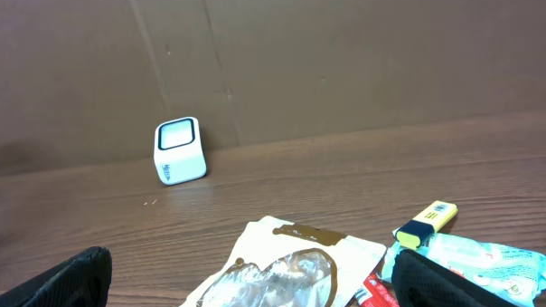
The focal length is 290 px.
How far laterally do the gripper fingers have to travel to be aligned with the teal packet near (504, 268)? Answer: 20.5 cm to the right, approximately.
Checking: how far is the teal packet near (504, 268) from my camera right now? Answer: 23.8 cm or so.
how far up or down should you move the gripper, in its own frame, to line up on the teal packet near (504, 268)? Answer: Shift 11.2 cm down to line up.
